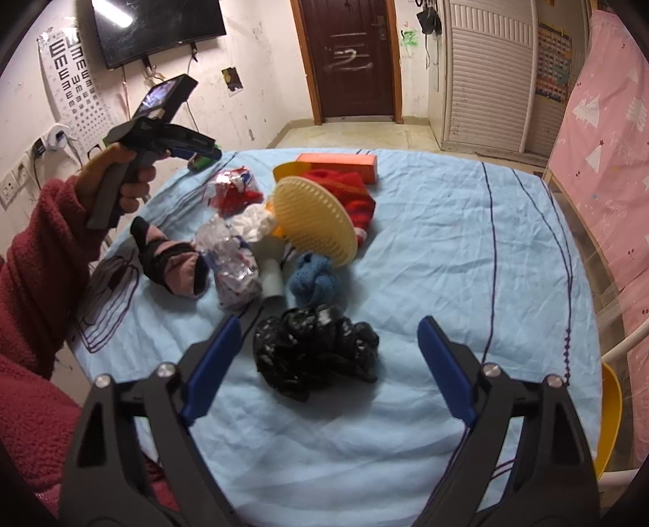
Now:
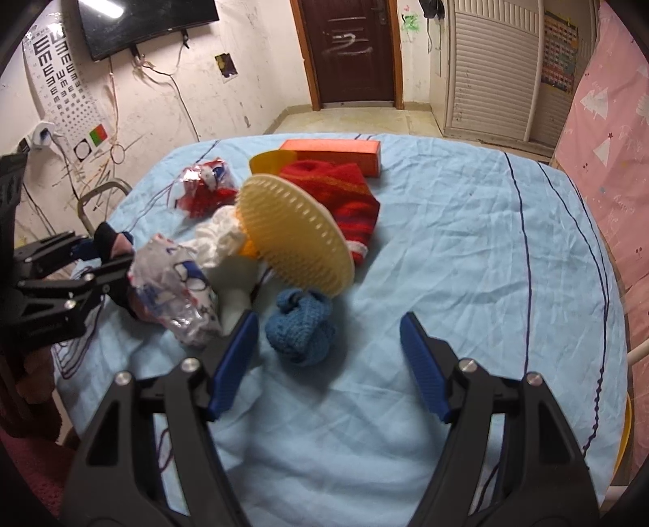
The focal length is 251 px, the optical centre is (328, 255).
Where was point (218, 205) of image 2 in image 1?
[245, 204]
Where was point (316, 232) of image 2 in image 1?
[335, 219]
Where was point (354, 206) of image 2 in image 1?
[356, 203]
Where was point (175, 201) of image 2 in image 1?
[209, 200]
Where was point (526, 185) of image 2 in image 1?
[498, 187]
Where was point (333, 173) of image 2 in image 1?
[340, 179]
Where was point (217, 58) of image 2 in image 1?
[224, 71]
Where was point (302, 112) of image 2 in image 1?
[304, 127]
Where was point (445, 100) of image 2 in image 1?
[443, 114]
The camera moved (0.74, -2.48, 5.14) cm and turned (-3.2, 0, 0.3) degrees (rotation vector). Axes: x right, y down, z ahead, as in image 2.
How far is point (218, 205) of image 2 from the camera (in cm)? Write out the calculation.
Match in image 1: (245, 204)
Lens distortion: too large to triangulate
Depth: about 20.8 cm
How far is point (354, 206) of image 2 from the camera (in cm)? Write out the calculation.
Match in image 1: (356, 203)
Lens distortion: small
With the camera's turn undone = (356, 203) rotated by (3.2, 0, -0.3) degrees = (356, 188)
Disparity in y = 188 - 206 = -18 px
Pixels from centre = 188 - 255 = -67 px
Depth = (focal length * move down - pixels from centre * move ahead) / disparity = (251 * (-2.48) - (-67) * 5.14) / (-18) = (-622.48 - (-344.38)) / (-18) = -278.1 / (-18) = 15.5 cm
